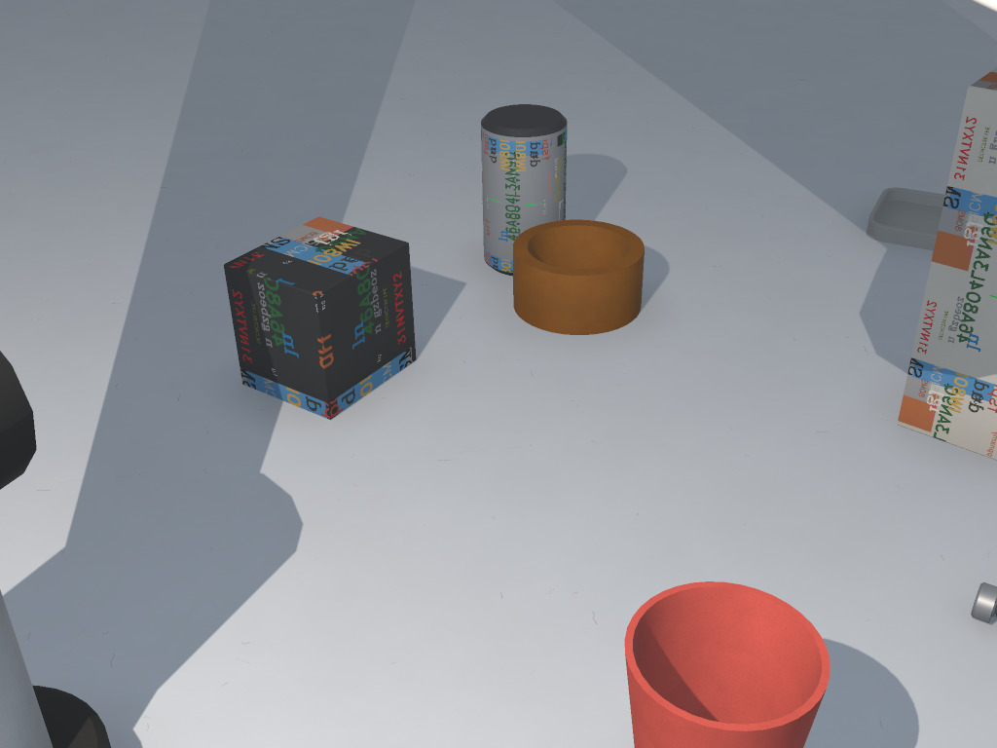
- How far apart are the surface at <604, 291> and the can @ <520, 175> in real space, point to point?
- 5 inches
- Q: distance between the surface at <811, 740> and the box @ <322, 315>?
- 14 inches
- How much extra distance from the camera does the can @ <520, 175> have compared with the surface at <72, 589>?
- 10 inches
